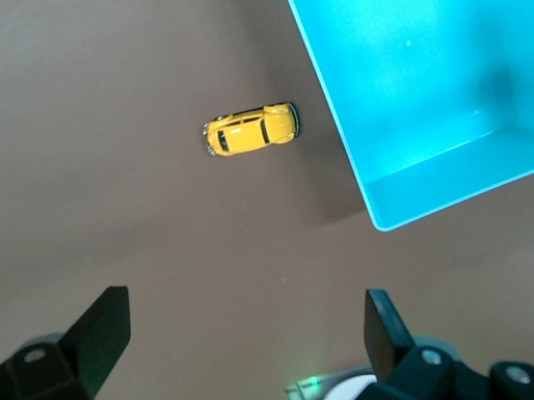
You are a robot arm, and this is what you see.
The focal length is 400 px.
<question>Determine the physical width of the small yellow car. Measure in cm. Number only.</question>
<answer>4.4</answer>
<question>How far are the teal bin at (x=431, y=5) and the small yellow car at (x=256, y=129) from each other in cm? Number only.</question>
<answer>25.0</answer>
<question>What's the depth of the small yellow car in this frame in cm? Number only.</question>
<answer>46.7</answer>
